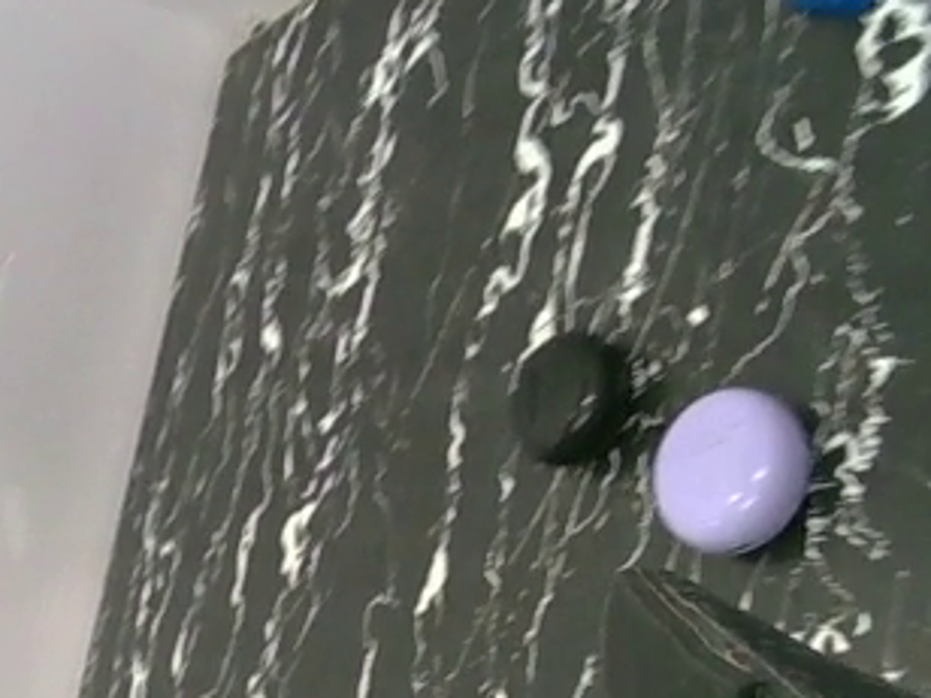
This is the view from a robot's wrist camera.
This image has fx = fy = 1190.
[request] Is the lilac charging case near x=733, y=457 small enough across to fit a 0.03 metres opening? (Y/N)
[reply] N.
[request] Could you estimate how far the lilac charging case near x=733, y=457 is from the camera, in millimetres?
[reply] 341 millimetres.
